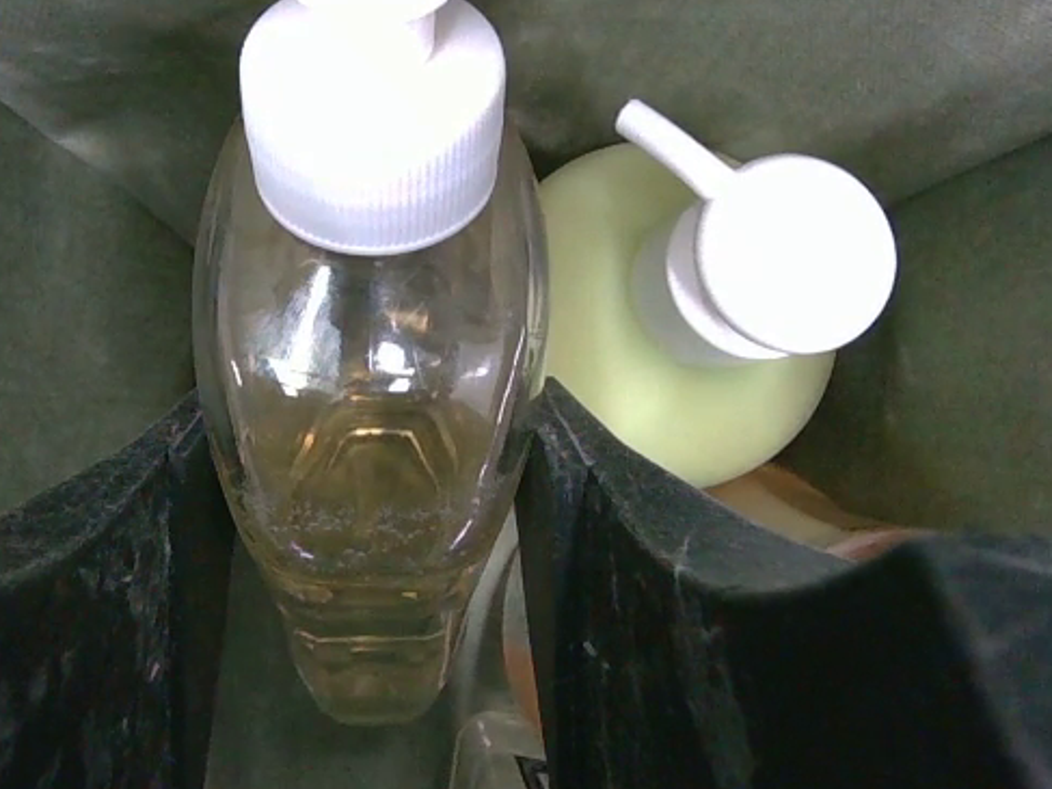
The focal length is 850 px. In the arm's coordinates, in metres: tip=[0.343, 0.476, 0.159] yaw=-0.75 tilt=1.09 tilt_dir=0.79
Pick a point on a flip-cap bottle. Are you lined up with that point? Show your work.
Flip-cap bottle: at (368, 411)
Where the gripper would land if lowered straight down: (382, 389)
Gap right in the picture ~ -0.003 m
Gap up in the picture ~ -0.007 m
Picture right, in the arm's axes = (cos(yaw), sin(yaw)) = (cos(-0.75), sin(-0.75)) = (0.732, -0.682)
Picture up, in the arm's axes = (-sin(yaw), cos(yaw)) = (0.682, 0.732)
Move = gap right * picture right + gap up * picture up = -0.003 * (0.732, -0.682) + (-0.007) * (0.682, 0.732) = (-0.007, -0.003) m
Goal = tip + move = (0.343, 0.476) + (-0.007, -0.003) = (0.336, 0.473) m
Length of the move = sqrt((-0.007)**2 + (-0.003)**2) = 0.008 m
Lined up (within 0.02 m)? 0.008 < 0.02, so yes
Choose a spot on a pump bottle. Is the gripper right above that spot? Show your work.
Pump bottle: at (709, 303)
Where the gripper would land if lowered straight down: (382, 389)
Gap right in the picture ~ 0.047 m
Gap up in the picture ~ 0.010 m
Picture right, in the arm's axes = (cos(yaw), sin(yaw)) = (cos(-0.75), sin(-0.75)) = (0.732, -0.682)
Picture up, in the arm's axes = (-sin(yaw), cos(yaw)) = (0.682, 0.732)
Move = gap right * picture right + gap up * picture up = 0.047 * (0.732, -0.682) + 0.010 * (0.682, 0.732) = (0.041, -0.025) m
Goal = tip + move = (0.343, 0.476) + (0.041, -0.025) = (0.384, 0.451) m
Length of the move = sqrt(0.041**2 + (-0.025)**2) = 0.048 m
Lined up (within 0.02 m)? 0.048 >= 0.02, so no
